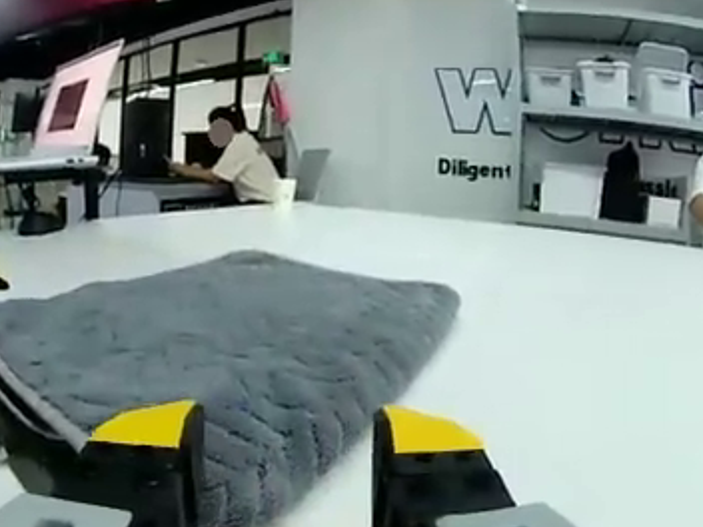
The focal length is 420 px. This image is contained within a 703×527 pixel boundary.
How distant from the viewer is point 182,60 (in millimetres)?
4205

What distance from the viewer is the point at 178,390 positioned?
0.167m

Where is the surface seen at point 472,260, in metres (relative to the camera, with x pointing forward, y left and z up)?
(0.635, -0.187, 0.002)

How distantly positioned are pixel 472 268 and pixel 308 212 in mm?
638

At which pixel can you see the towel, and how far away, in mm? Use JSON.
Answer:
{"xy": [232, 348], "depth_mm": 235}

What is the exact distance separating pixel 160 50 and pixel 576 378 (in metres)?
5.439

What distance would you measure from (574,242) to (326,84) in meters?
2.432

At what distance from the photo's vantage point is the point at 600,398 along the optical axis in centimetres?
22.7

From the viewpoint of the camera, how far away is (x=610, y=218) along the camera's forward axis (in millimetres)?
2132

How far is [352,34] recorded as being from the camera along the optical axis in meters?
2.709

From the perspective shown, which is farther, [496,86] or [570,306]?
[496,86]

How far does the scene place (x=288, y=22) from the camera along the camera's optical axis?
11.806ft

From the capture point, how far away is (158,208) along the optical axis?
2.273 meters

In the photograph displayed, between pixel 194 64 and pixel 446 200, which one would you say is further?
pixel 194 64

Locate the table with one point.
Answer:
[652, 338]

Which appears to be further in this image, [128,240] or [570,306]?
[128,240]

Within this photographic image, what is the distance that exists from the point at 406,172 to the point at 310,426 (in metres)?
2.872

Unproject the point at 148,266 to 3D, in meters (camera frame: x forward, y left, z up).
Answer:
(0.462, 0.239, -0.007)

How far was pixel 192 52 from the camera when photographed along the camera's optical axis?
4135mm
